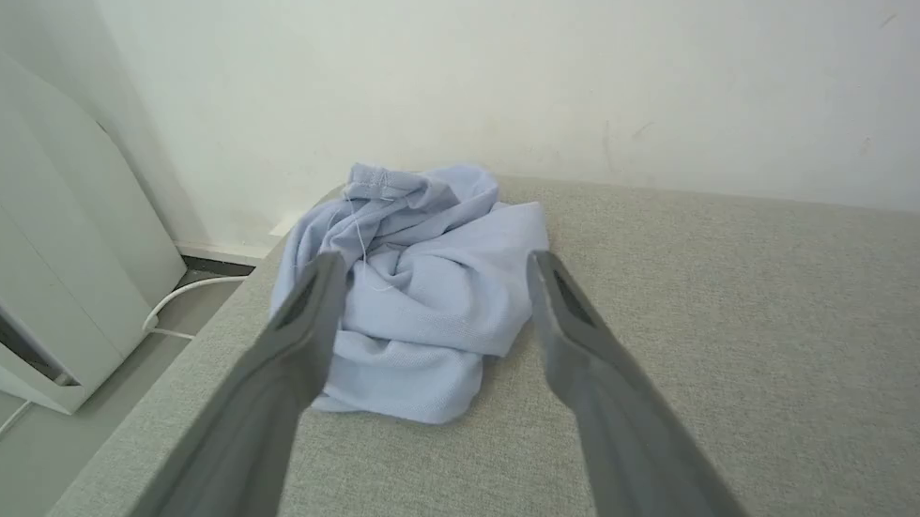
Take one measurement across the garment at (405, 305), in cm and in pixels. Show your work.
Real size: about 13.5 cm
Endpoints: (392, 416), (421, 172)
Size in pixels = sqrt((421 - 392)^2 + (416 - 172)^2) = 246 px
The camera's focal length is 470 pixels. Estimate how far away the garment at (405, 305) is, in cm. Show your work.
Depth = focal length * real size / size in pixels = 470 * 13.5 / 246 = 25.8 cm
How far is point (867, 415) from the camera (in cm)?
21.7
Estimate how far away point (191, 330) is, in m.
0.877
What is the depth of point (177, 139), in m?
0.817
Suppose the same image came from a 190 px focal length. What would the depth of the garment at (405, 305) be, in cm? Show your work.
Depth = focal length * real size / size in pixels = 190 * 13.5 / 246 = 10.4 cm
